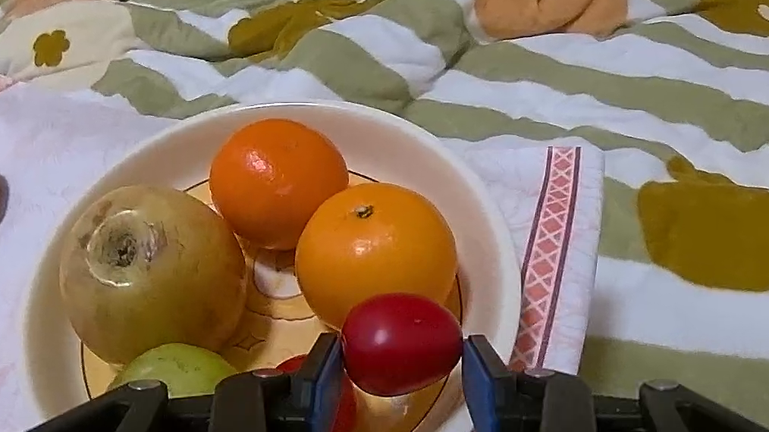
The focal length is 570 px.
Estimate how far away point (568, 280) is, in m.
0.231
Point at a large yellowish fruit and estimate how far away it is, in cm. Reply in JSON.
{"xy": [152, 270], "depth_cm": 17.3}
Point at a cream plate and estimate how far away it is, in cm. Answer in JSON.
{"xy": [488, 210], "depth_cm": 21.7}
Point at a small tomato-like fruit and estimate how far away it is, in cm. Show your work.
Position in the image: (403, 343)
Edges: (396, 293), (408, 392)
Span in pixels = sqrt((408 - 396)^2 + (392 - 293)^2) = 100 px
Real span ≈ 2.6 cm
Distance from the camera = focal length * real span / span in pixels = 570 * 2.6 / 100 = 14.8 cm
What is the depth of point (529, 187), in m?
0.279
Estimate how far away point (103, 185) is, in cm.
24.0
